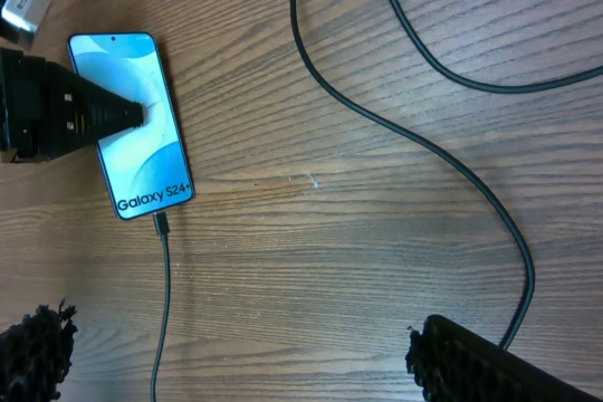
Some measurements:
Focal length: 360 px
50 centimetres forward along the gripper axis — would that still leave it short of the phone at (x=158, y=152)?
No
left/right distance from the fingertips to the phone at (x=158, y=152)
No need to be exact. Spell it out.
Left by nine centimetres
